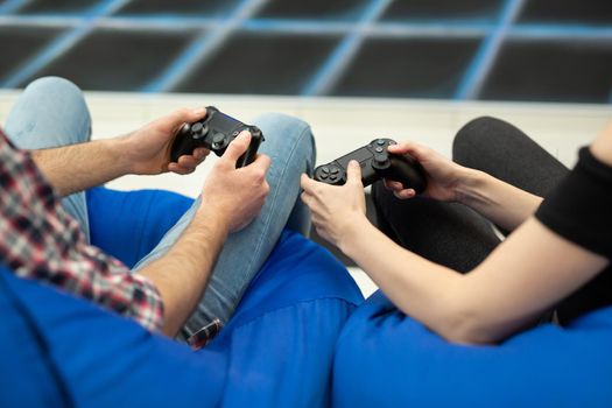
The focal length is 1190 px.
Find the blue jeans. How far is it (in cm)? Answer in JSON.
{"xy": [241, 247], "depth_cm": 165.6}
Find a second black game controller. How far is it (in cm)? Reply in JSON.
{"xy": [375, 167], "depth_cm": 164.8}
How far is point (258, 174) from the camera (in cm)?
159.8
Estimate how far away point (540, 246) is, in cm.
130.3
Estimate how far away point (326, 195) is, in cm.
157.3
